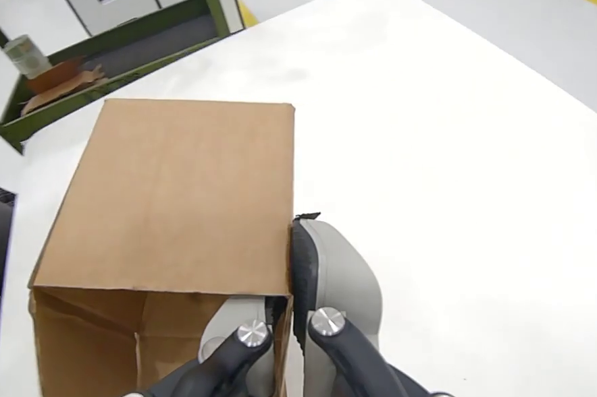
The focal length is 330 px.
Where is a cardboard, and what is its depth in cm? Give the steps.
Pixel: (174, 218)
Edge pixels: (35, 270), (289, 279)
Size in the image = √((289 - 35)² + (279 - 270)²) = 254 px
Actual size ≈ 7.9 cm
Distance from the camera = focal length × actual size / size in the image = 330 × 7.9 / 254 = 10.3 cm
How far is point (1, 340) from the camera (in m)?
0.308
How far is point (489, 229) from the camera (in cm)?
24.6
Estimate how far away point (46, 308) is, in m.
0.107
